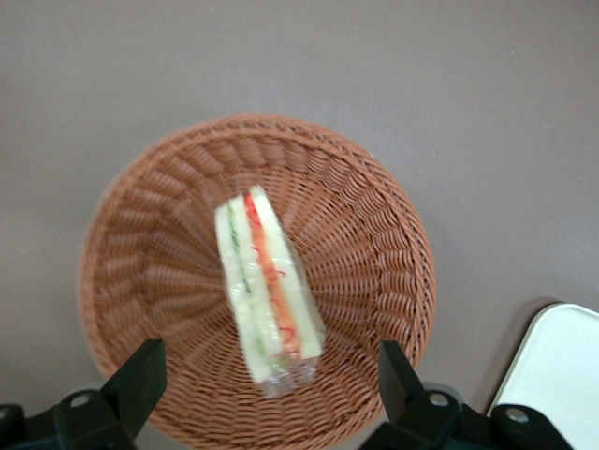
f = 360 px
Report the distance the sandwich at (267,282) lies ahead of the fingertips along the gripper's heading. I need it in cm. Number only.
9.3
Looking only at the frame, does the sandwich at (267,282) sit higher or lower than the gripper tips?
higher
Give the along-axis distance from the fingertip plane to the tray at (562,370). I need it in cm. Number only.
18.1
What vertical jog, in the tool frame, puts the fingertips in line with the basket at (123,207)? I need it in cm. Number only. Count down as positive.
-4.8
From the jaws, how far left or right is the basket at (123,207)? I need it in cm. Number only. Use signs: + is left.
+13.2
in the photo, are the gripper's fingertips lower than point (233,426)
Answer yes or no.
no
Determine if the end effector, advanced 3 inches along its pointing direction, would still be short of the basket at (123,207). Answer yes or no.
yes
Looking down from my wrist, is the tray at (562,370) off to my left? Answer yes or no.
no
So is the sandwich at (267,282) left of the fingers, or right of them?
left
